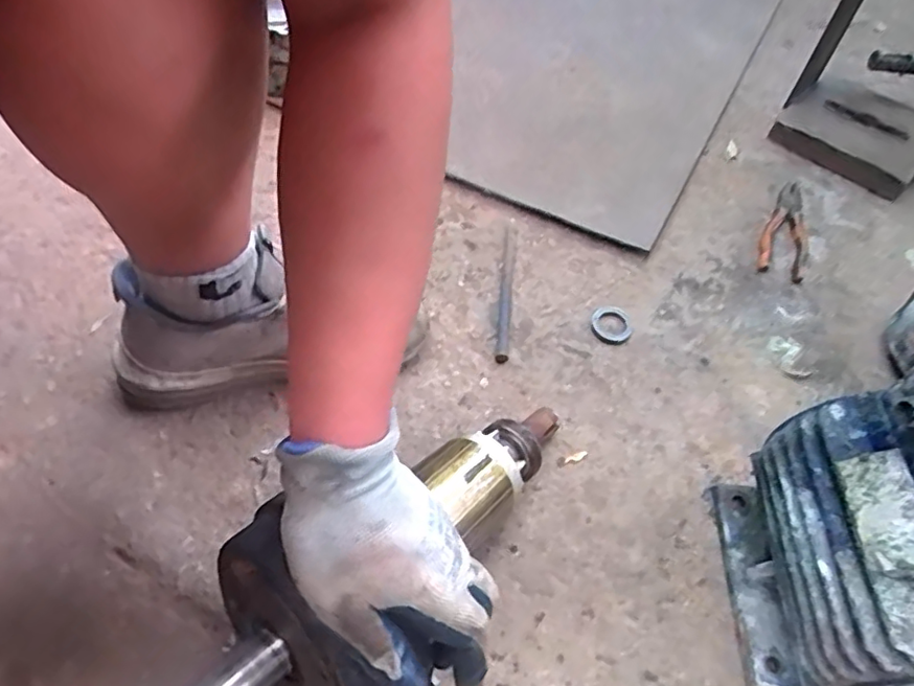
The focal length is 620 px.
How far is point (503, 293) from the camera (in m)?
0.717
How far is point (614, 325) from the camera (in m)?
0.704
